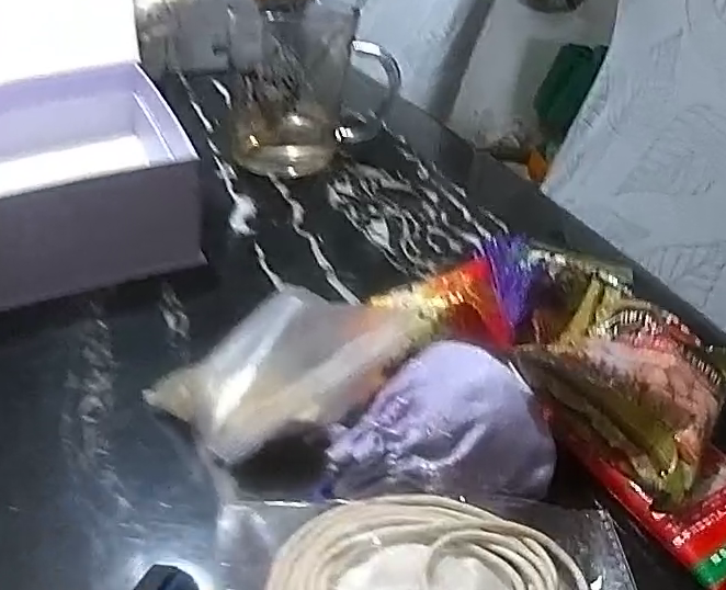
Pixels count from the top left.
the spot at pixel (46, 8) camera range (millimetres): 467
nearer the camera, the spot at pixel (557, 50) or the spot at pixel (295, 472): spot at pixel (295, 472)
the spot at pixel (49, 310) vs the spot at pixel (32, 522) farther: spot at pixel (49, 310)
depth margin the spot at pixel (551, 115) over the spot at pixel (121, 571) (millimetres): 2023
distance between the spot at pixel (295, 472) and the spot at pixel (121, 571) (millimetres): 70
